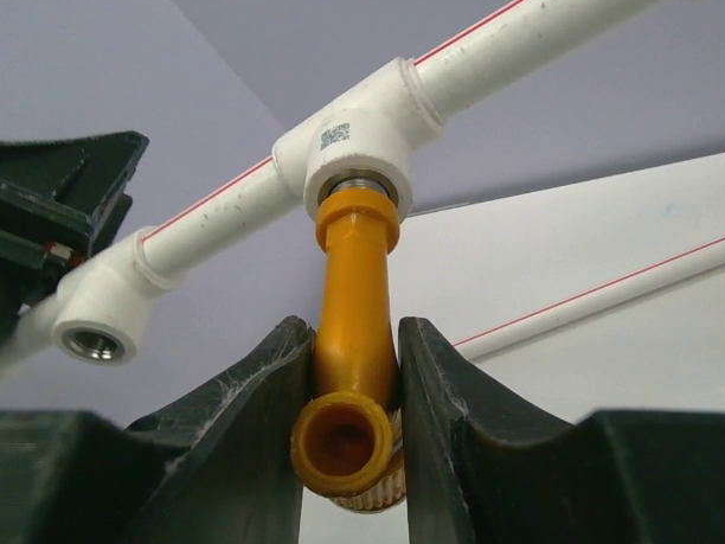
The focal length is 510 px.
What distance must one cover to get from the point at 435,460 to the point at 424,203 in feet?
2.471

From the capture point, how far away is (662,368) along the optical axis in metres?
0.448

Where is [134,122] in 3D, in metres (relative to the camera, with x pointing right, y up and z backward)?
(-0.283, 0.186, -0.631)

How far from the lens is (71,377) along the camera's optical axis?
0.555 meters

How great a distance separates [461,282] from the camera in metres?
0.666

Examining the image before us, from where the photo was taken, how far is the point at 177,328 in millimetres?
660

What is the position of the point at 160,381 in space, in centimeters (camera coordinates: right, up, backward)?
(-25.1, -13.5, -63.7)

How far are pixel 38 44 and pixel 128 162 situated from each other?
1.253ft

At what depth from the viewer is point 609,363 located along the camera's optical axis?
18.90 inches

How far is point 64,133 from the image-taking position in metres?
0.567

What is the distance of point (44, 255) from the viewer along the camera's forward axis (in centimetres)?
26.3

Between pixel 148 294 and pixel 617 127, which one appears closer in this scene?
pixel 148 294

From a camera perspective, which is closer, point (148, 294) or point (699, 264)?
point (148, 294)

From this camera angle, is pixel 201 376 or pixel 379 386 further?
pixel 201 376

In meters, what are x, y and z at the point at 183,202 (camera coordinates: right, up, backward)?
(-0.237, 0.093, -0.676)

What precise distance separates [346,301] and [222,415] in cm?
6.0

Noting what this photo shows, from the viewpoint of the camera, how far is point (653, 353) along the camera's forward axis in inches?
18.16

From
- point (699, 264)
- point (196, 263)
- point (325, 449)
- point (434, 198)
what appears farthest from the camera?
point (434, 198)

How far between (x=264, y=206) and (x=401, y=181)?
0.225 feet

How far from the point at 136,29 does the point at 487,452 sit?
73.2 cm

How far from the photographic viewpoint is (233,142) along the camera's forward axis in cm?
74.8

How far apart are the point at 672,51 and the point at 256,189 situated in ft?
1.597

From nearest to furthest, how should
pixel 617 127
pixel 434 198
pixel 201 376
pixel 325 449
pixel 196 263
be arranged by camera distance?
1. pixel 325 449
2. pixel 196 263
3. pixel 617 127
4. pixel 201 376
5. pixel 434 198
